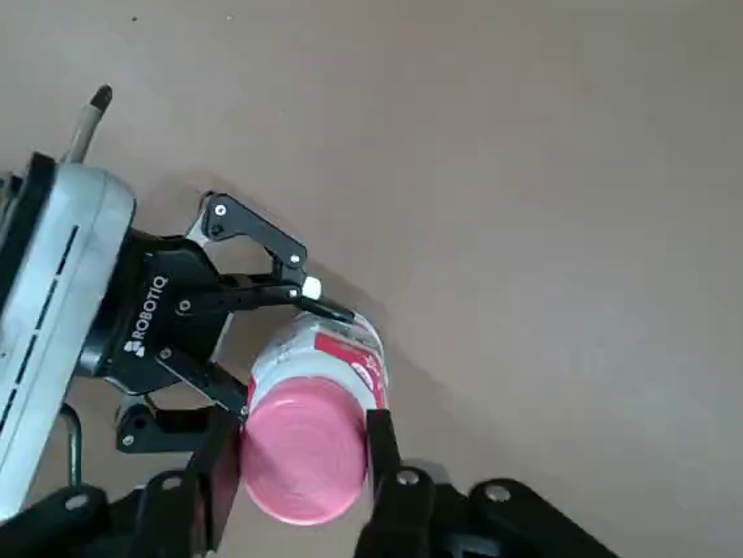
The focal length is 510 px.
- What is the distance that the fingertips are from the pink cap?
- Approximately 20 millimeters.
